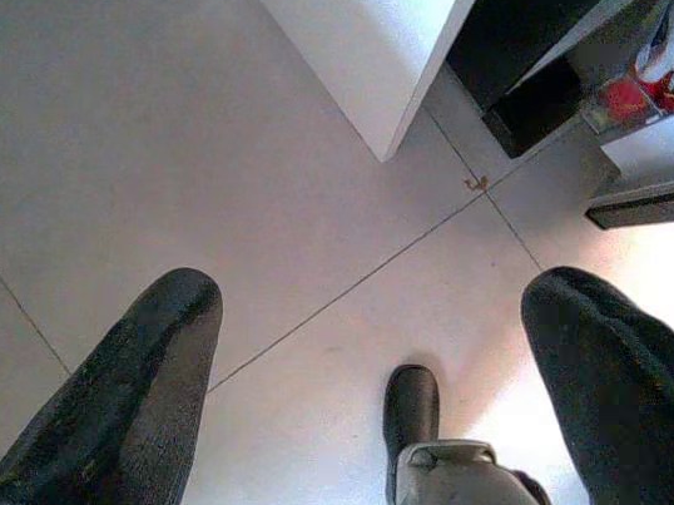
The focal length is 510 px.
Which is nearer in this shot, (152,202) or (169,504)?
(169,504)

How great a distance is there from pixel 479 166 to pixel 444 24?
0.398 metres

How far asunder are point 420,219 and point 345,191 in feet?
0.332

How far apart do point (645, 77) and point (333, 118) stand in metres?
0.338

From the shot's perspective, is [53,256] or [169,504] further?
[53,256]

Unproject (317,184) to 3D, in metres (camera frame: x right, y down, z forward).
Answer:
(-0.024, -0.085, 0.642)

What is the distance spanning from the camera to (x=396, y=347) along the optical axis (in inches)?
24.98

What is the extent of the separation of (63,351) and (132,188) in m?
0.220

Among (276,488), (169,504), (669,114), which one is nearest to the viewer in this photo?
(169,504)

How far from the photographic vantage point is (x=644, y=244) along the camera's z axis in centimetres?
63.7

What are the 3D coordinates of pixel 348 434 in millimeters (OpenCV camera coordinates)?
(15, 225, 626)

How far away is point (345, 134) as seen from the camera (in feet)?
2.106

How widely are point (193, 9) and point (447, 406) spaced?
1.968 feet

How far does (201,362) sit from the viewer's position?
0.091 m

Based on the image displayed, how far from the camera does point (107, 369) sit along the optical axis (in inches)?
2.68

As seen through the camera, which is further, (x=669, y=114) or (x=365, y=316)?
(x=365, y=316)

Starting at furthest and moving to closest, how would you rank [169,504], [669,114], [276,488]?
[276,488] → [669,114] → [169,504]

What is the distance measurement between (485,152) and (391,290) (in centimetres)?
21.2

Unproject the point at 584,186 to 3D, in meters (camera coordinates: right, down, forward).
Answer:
(0.314, -0.084, 0.643)

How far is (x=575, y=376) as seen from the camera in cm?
8.5

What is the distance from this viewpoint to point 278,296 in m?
0.625

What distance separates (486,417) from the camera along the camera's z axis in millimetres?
630

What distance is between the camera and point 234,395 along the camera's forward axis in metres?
0.622
